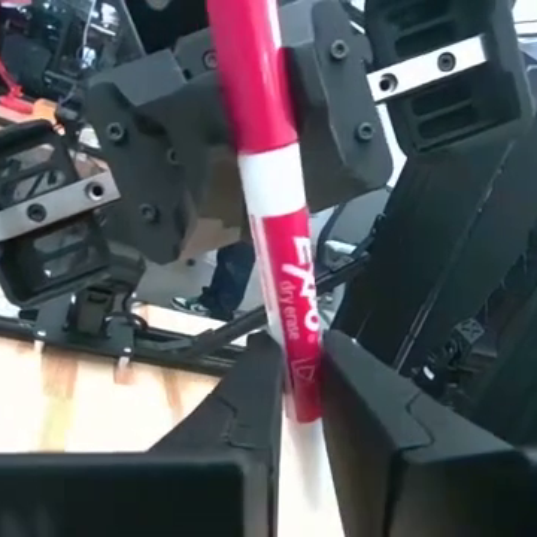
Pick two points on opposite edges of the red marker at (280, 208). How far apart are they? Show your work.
Real size ≈ 1.1 cm
Edges: (248, 214), (307, 204)
Size in the image = √((307 − 248)² + (214 − 204)²) = 60 px
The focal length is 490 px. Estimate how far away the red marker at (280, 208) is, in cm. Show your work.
Depth = focal length × real size ÷ size in the image = 490 × 1.1 ÷ 60 = 9.0 cm
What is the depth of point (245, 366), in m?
0.087
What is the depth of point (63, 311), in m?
0.654
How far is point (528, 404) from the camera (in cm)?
213.5
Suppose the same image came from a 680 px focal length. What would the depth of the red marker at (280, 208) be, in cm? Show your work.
Depth = focal length × real size ÷ size in the image = 680 × 1.1 ÷ 60 = 12.5 cm
